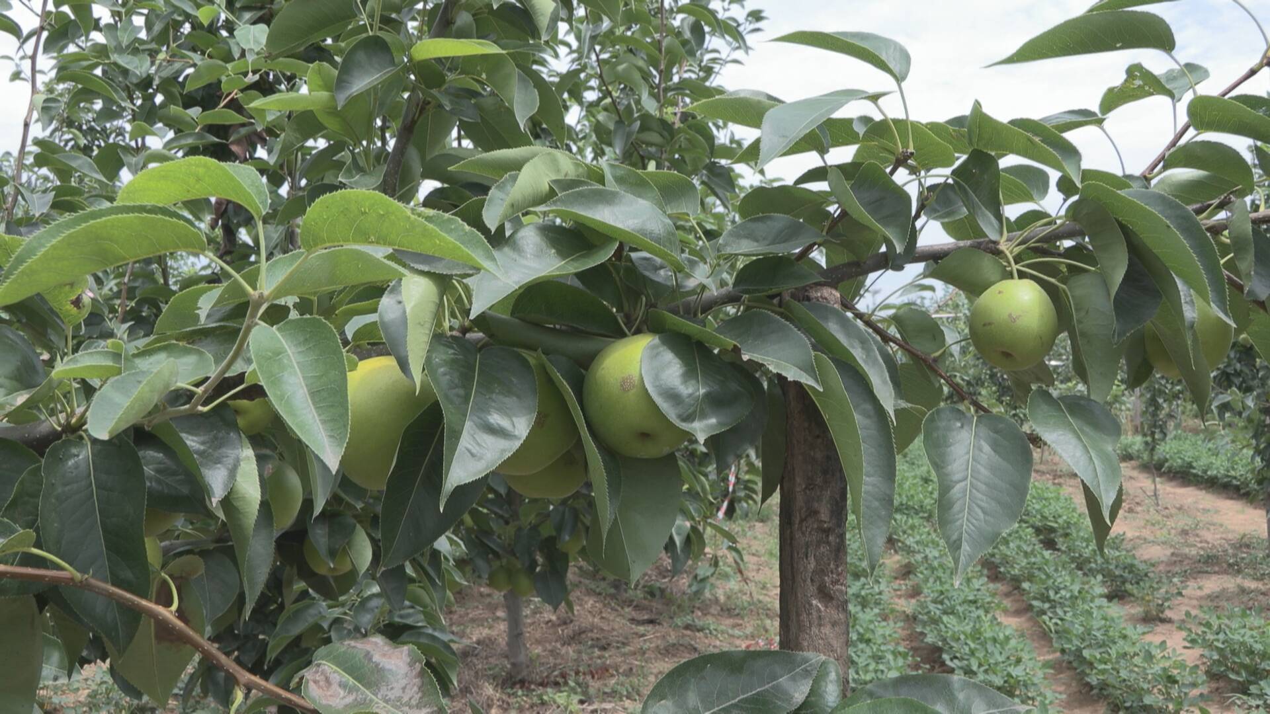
| measured distance the thin twig near [916, 356] to the tree trunk near [814, 527] | 152 mm |
| more distant: the thin twig near [916, 356] or the green pear near [379, 418] | the thin twig |
| range the green pear near [379, 418] to the green leaf near [861, 449] | 288 mm |
